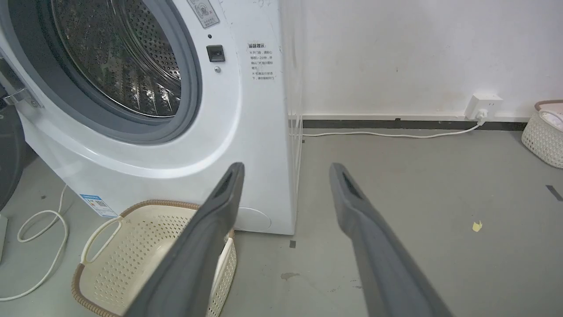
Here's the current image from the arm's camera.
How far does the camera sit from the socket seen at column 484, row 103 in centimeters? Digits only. 76.5
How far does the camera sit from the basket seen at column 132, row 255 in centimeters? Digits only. 52.8
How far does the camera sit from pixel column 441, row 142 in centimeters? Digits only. 82.1
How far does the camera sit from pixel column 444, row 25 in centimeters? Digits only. 65.9
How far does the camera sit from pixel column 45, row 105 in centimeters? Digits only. 40.7
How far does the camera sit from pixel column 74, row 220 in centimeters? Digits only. 68.6
